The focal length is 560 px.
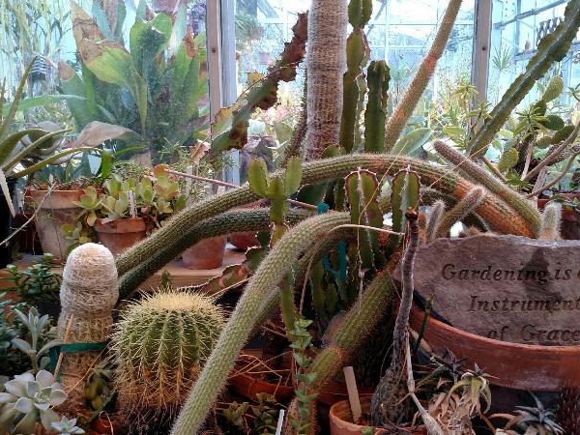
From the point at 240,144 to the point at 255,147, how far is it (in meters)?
0.45

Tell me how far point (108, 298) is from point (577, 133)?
91 centimetres

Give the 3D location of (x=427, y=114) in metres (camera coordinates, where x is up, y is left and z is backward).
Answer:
(0.38, -0.50, -2.00)

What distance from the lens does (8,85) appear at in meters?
2.03

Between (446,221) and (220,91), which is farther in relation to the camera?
(220,91)

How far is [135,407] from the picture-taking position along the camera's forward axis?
767 mm

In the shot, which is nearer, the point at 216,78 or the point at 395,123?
the point at 395,123

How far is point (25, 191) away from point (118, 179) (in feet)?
1.00

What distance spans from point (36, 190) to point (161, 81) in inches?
31.3

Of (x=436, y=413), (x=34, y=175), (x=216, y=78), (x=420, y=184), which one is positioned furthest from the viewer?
(x=216, y=78)

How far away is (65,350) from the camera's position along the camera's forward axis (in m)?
0.84

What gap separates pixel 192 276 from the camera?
1.22 metres

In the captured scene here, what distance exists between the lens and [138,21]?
6.36 feet

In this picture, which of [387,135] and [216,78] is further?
[216,78]

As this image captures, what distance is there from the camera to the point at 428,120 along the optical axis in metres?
1.96

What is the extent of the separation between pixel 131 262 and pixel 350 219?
1.25 ft

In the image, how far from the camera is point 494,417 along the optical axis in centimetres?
64

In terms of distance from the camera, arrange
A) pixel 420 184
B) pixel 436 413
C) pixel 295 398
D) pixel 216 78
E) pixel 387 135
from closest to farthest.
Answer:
pixel 436 413 → pixel 295 398 → pixel 420 184 → pixel 387 135 → pixel 216 78

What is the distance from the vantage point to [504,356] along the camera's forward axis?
2.04 feet

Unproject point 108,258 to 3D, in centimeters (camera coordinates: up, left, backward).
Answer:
(-6, 27, -85)

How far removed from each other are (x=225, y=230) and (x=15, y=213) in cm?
79

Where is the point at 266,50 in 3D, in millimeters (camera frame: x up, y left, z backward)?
(585, 82, -1959)

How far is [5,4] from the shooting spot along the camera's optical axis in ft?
6.54
